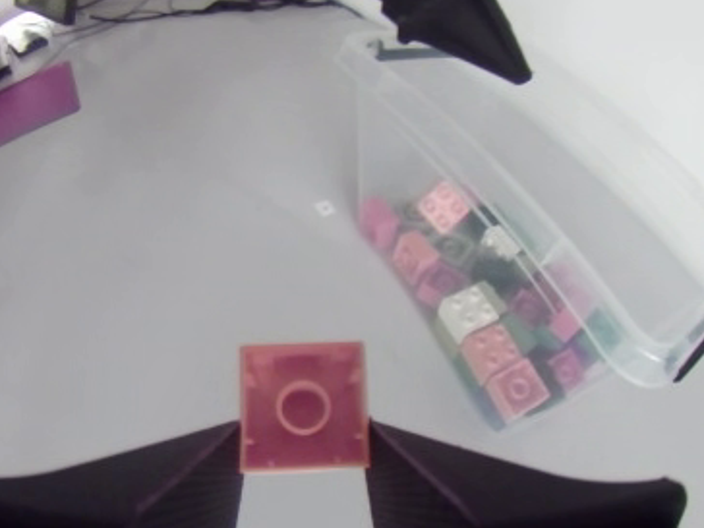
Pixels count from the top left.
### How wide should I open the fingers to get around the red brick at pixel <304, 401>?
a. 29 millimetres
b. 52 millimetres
a.

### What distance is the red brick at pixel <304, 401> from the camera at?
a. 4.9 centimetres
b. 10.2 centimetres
b.

